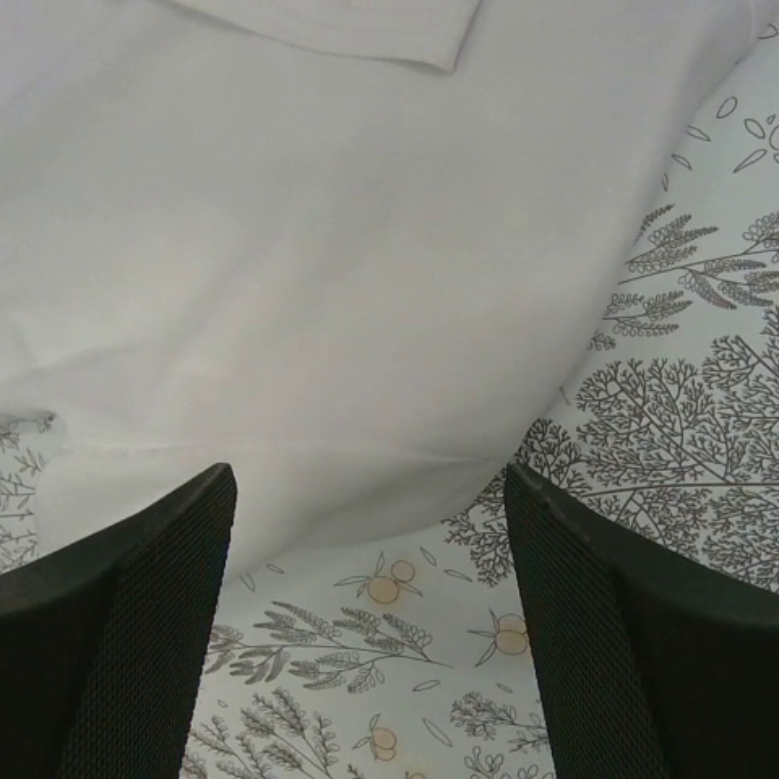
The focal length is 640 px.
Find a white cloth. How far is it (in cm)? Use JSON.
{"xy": [305, 268], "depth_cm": 22.0}
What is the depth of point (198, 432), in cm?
22.1
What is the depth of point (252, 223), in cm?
22.3
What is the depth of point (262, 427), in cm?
21.7
